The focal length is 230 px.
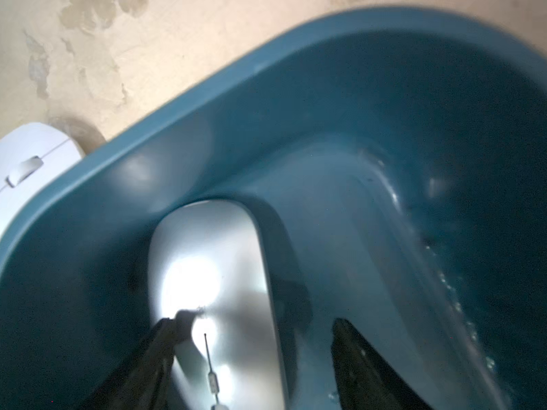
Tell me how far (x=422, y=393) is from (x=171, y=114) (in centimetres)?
15.2

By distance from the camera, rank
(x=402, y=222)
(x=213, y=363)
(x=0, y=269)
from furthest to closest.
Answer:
(x=402, y=222) > (x=213, y=363) > (x=0, y=269)

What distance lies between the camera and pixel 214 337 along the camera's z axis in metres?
0.09

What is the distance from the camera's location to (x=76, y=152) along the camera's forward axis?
109mm

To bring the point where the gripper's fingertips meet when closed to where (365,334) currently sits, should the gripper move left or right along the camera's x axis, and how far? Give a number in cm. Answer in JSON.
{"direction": "right", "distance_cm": 5.1}

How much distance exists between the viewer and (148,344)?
75mm

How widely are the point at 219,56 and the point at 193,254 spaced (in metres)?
0.10

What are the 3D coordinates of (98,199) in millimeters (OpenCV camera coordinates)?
(-52, -2, 64)

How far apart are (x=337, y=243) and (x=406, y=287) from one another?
0.04 meters

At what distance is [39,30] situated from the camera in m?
0.13

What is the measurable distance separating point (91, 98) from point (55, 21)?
5.2cm

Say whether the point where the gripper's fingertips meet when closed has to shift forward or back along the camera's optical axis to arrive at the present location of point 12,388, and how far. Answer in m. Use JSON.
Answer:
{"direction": "back", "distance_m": 0.036}

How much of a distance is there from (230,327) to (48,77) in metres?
0.17

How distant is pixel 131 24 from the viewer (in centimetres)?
12.6

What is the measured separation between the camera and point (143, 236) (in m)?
0.10

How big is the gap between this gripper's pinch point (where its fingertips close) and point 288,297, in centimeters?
2.7

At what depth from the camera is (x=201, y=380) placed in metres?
0.09

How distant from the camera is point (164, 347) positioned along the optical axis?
3.16 inches

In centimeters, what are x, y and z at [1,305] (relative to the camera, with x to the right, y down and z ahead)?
(-7.6, 2.6, 5.8)

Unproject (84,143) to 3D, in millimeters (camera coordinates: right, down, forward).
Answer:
(-111, -34, 126)

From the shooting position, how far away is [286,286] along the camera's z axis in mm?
118

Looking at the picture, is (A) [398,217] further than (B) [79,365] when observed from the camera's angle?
Yes

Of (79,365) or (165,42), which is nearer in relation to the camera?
(79,365)

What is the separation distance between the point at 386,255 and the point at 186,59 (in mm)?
142

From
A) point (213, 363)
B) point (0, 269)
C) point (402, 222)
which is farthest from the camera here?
point (402, 222)

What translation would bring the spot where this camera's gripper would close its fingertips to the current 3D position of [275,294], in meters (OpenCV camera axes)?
(0.008, -0.007, 0.022)
